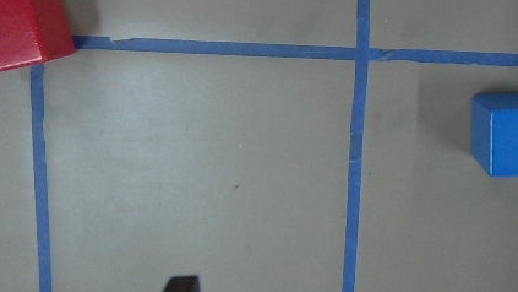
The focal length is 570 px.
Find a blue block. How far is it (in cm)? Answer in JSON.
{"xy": [514, 125], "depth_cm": 39.1}
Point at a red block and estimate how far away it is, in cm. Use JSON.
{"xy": [16, 30], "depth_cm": 37.5}
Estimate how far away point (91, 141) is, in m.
0.439
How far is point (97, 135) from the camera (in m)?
0.438
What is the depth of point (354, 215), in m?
0.452
